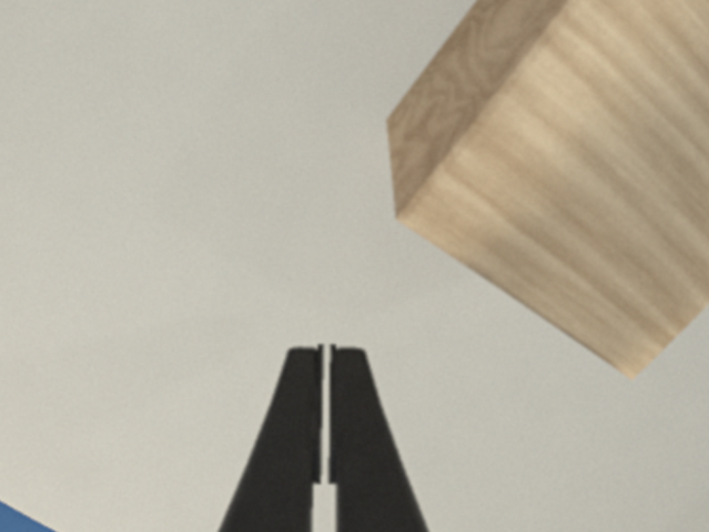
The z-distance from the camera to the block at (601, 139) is 6.5 centimeters.
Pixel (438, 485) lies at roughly 16.3 centimeters from the camera.
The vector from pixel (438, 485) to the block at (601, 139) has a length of 12.6 centimeters.
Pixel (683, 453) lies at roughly 15.9 centimeters from the camera.
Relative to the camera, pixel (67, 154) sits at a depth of 11.6 centimeters.
